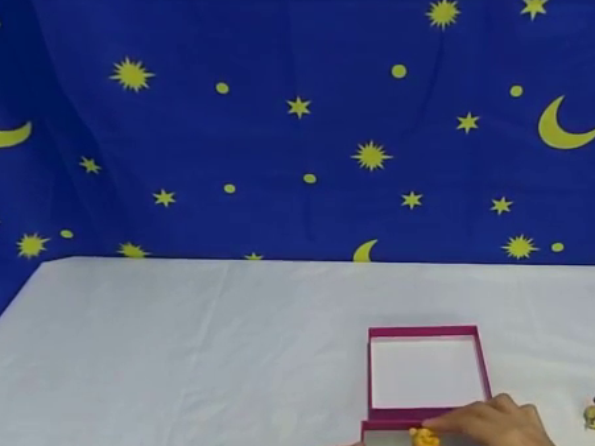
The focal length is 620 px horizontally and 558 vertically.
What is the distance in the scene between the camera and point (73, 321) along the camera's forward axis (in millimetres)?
776

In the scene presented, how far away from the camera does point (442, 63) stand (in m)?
0.66

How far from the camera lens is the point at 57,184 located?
817 millimetres

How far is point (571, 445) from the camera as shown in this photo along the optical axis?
1.793 ft

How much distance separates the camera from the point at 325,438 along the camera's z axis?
58.0 cm

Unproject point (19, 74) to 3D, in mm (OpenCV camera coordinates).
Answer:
(-281, -168, 707)

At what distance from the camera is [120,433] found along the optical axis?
2.052 ft

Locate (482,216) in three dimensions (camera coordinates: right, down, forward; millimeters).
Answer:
(230, -9, 755)

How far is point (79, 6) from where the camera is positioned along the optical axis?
25.48 inches

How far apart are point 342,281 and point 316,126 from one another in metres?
0.22

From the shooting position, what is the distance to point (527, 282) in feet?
2.46

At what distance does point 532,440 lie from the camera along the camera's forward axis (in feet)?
1.37

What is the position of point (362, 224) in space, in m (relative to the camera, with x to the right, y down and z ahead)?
(0.084, 0.002, 0.794)
